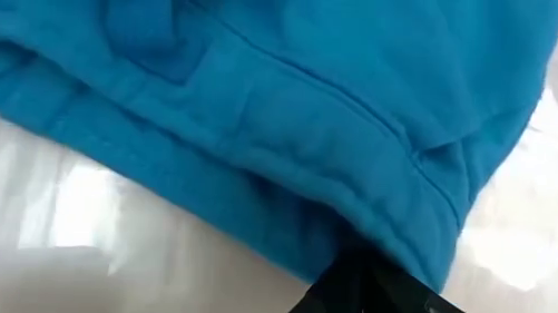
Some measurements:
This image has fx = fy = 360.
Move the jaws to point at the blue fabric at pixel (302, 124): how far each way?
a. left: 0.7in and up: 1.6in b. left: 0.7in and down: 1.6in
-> a. left: 0.7in and up: 1.6in
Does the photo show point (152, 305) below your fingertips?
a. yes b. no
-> a. yes
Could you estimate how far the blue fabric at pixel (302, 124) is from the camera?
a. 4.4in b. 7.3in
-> a. 4.4in
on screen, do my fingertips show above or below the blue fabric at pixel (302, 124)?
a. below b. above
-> a. below
